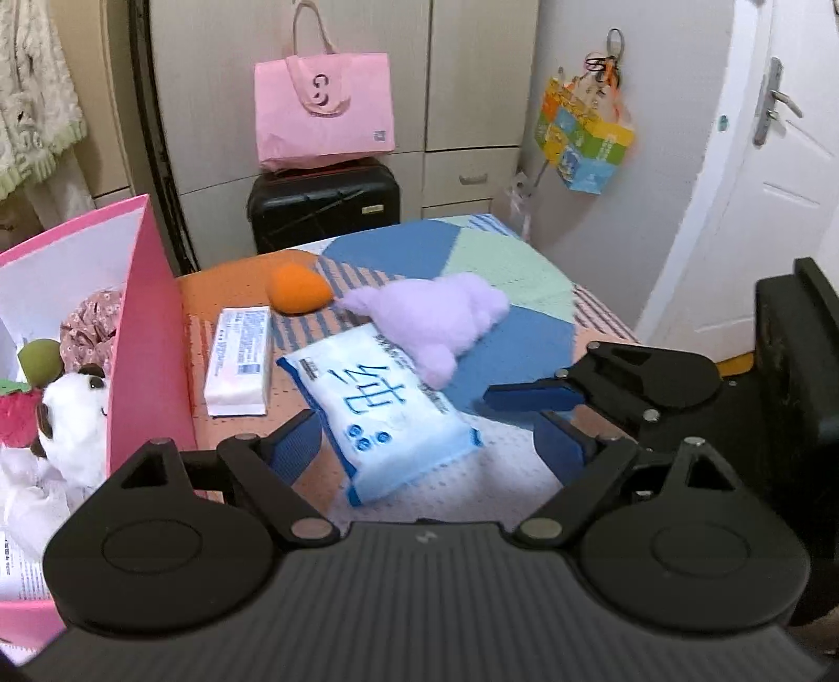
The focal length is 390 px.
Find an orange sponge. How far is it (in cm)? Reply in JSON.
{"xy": [299, 288], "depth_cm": 28.9}
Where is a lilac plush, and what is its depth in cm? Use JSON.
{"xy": [440, 320], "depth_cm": 25.5}
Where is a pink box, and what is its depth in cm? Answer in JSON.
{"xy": [146, 336], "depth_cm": 17.2}
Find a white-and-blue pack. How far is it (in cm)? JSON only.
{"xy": [388, 414], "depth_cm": 21.8}
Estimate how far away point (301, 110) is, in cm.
73.9
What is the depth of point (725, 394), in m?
0.140
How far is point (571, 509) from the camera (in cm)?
6.6
